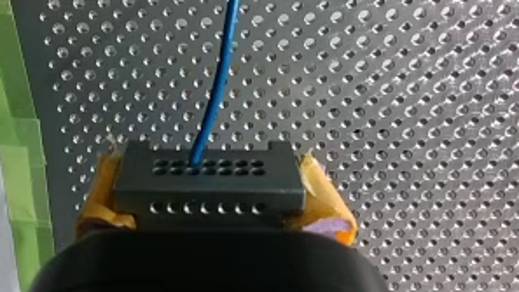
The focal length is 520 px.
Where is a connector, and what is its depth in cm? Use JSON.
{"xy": [210, 175], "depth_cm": 11.6}
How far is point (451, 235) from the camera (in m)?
0.47
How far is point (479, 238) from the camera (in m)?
0.47
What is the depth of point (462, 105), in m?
0.42
